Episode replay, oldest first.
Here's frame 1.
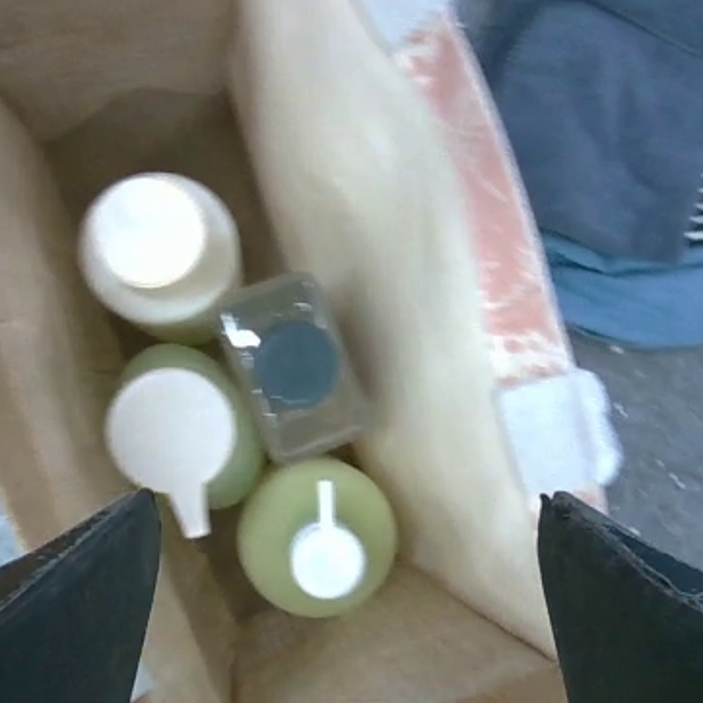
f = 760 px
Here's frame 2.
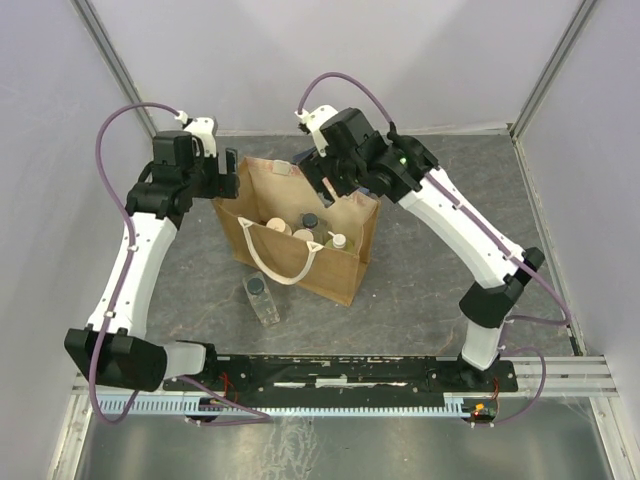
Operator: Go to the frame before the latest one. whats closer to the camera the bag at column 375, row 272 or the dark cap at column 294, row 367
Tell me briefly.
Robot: the dark cap
